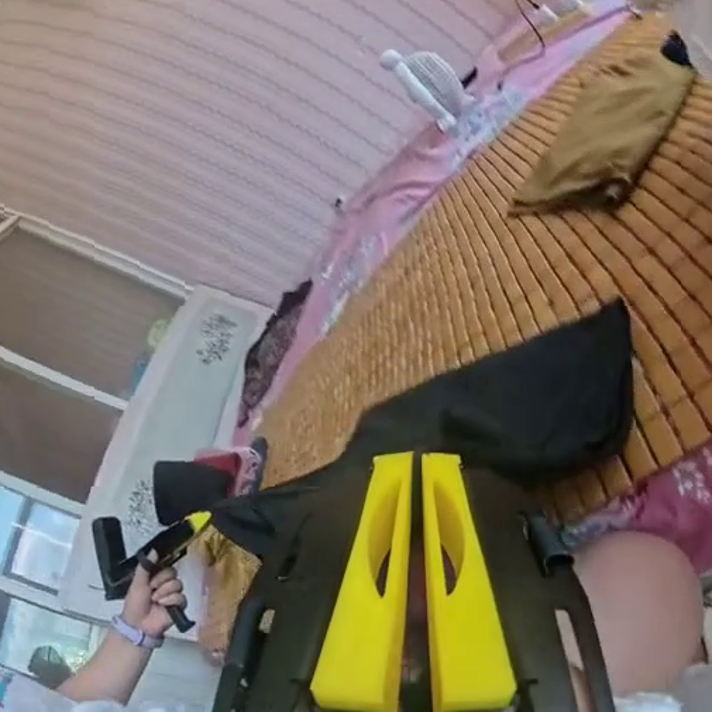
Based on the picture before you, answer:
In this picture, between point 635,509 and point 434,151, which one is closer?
point 635,509

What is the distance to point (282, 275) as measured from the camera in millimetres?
2338

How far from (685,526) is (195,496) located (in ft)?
3.71

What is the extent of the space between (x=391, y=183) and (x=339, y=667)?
151.2cm

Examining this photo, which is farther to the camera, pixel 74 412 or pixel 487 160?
pixel 74 412

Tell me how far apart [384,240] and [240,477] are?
2.526 feet

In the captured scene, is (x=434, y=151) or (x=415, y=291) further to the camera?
(x=434, y=151)

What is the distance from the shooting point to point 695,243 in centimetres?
27.4

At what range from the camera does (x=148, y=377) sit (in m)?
1.80

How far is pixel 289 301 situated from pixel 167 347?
2.253 feet

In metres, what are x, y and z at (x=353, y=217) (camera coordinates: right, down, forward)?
(-0.023, -0.596, 1.706)

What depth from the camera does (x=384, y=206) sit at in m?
1.34

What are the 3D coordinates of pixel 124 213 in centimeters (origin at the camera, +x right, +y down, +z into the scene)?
(-131.7, -86.4, 208.1)

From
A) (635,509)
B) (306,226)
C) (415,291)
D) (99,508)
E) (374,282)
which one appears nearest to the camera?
(635,509)

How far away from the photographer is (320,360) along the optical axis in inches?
43.68

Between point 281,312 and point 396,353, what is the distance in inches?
49.04

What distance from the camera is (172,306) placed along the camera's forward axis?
2352 millimetres

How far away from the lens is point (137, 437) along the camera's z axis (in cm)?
156.1

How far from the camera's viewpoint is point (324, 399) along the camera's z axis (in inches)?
36.27

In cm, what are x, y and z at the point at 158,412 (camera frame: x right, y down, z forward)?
(-89.5, 21.4, 169.2)

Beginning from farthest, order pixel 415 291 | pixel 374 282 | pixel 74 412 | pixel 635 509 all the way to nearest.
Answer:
1. pixel 74 412
2. pixel 374 282
3. pixel 415 291
4. pixel 635 509

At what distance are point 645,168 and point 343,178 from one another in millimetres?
1787

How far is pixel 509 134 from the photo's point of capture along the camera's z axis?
74.7 centimetres
